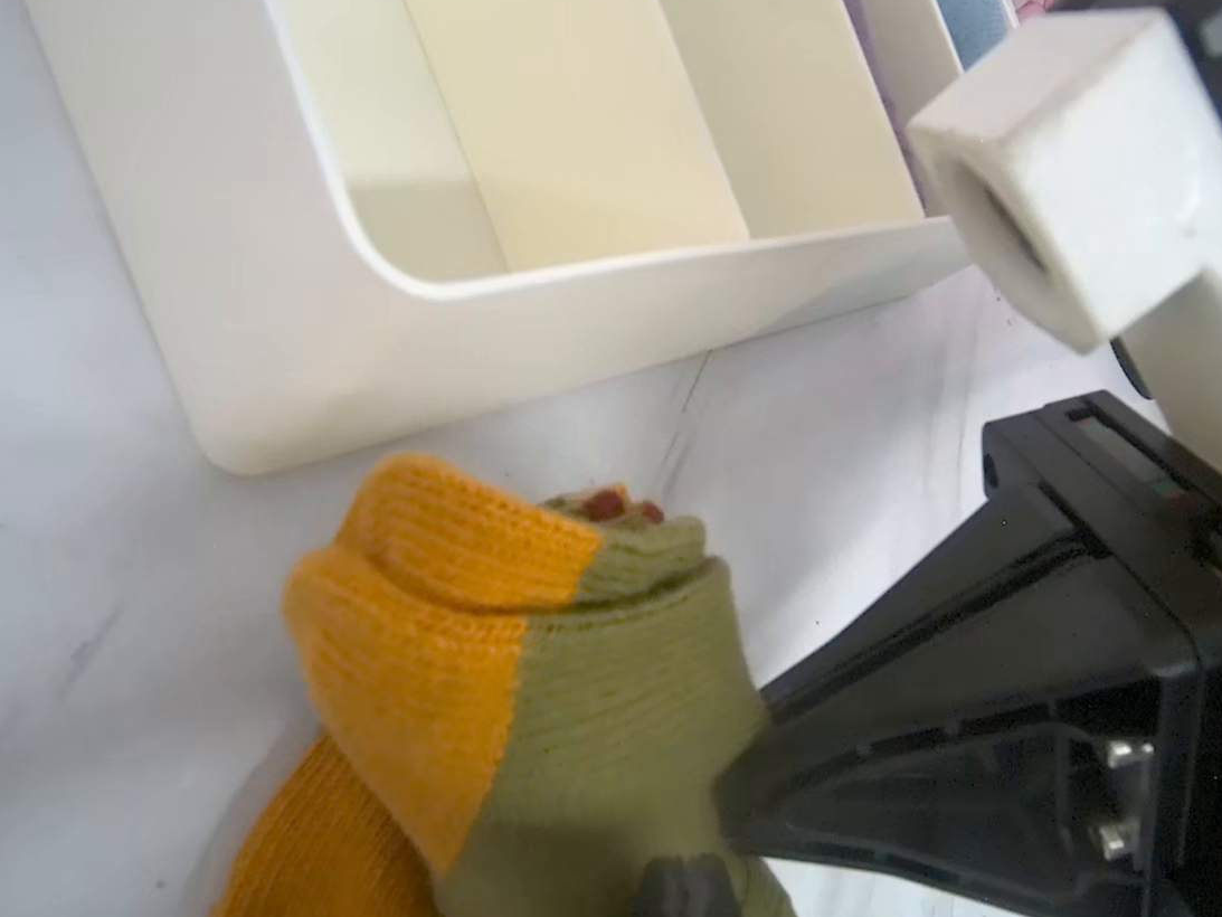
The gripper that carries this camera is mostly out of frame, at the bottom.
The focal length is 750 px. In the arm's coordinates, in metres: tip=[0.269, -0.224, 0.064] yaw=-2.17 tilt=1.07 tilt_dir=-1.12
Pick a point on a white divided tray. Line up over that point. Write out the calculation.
White divided tray: at (469, 86)
Going straight down, the gripper lands at: (463, 885)
Offset right in the picture ≈ -0.024 m
Offset up in the picture ≈ 0.147 m
Picture right, in the arm's axes = (cos(yaw), sin(yaw)) = (cos(-2.17), sin(-2.17)) = (-0.564, -0.826)
Picture up, in the arm's axes = (-sin(yaw), cos(yaw)) = (0.826, -0.564)
Move = offset right × picture right + offset up × picture up = -0.024 × (-0.564, -0.826) + 0.147 × (0.826, -0.564) = (0.135, -0.063) m
Goal = tip + move = (0.269, -0.224) + (0.135, -0.063) = (0.404, -0.287) m
Distance to move = √(0.135² + (-0.063)²) = 0.149 m
Lined up before moving (within 0.02 m)? 0.149 ≥ 0.02, so no
